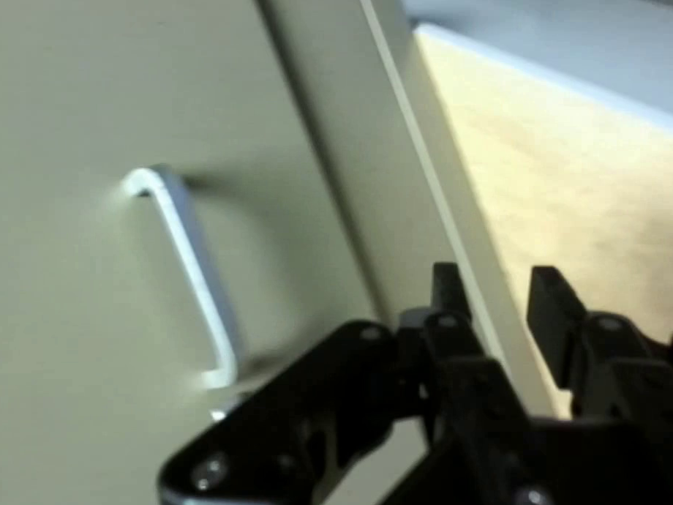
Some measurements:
<question>Find the real distance, not the image one, between the point at [1, 225] and the point at [111, 393].</question>
<answer>Close to 7.3 cm.</answer>
<question>Does the point at [80, 129] lie farther from the camera than the point at [441, 42]?</question>
<answer>nope</answer>
<question>Okay, the point at [1, 225] versus the point at [512, 190]: which one's closer to the camera?</question>
<answer>I'd say the point at [1, 225].</answer>
<question>Work out whether the point at [632, 176] or the point at [111, 393] is the more distant one.</question>
<answer>The point at [632, 176].</answer>
<question>What's the range from the camera to the point at [511, 418]?</question>
<answer>Somewhere near 8.5 cm.</answer>
